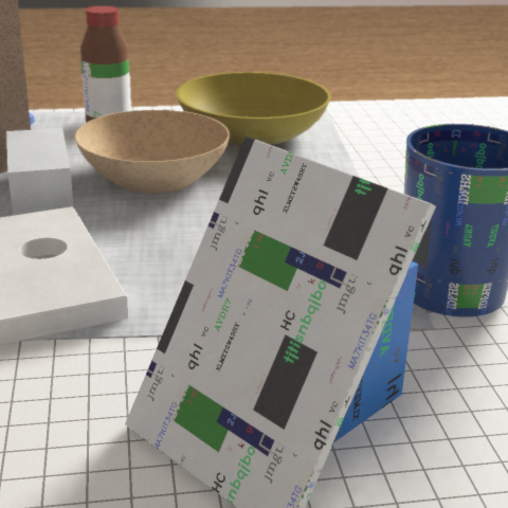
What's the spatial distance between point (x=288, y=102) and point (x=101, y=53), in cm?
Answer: 19.6 centimetres.
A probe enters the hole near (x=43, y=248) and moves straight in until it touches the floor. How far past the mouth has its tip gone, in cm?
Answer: 1.4 centimetres.
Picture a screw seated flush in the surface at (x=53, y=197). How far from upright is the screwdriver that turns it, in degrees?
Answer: 90 deg.
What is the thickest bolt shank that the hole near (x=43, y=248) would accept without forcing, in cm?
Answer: 3.2 centimetres.
